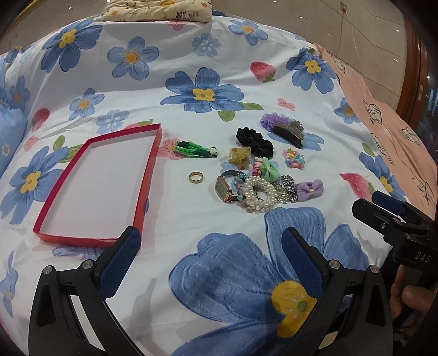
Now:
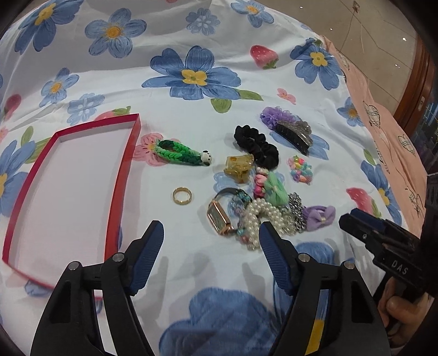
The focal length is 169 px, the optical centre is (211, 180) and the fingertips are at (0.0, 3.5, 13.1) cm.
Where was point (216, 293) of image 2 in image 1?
[219, 236]
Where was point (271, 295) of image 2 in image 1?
[265, 241]
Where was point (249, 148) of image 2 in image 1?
[248, 144]
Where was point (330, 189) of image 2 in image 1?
[323, 173]
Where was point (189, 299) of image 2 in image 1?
[198, 240]
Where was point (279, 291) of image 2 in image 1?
[273, 239]
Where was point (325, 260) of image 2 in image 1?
[314, 221]
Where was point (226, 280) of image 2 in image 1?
[228, 229]
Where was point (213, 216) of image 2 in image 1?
[219, 189]
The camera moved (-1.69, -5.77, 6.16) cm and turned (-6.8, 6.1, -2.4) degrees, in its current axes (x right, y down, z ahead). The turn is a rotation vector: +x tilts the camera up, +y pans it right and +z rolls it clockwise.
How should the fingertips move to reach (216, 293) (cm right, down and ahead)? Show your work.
Match in image 1: (219, 236)
Lens distortion: too large to triangulate
Estimated depth ≈ 12.2 cm
Right of the camera ≈ 0.4 cm
Down from the camera ≈ 9.8 cm
From the fingertips = (right, down, depth) − fingertips = (0.4, 9.8, 12.2) − (0.0, 3.5, 13.1) = (0.4, 6.3, -0.9) cm
Between the fingers? no
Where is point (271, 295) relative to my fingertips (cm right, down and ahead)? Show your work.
Match in image 1: (265, 241)
Lens distortion: too large to triangulate
Estimated depth ≈ 12.0 cm
Right of the camera ≈ 5.4 cm
Down from the camera ≈ 10.4 cm
From the fingertips = (right, down, depth) − fingertips = (5.4, 10.4, 12.0) − (0.0, 3.5, 13.1) = (5.4, 6.9, -1.1) cm
Between the fingers? no
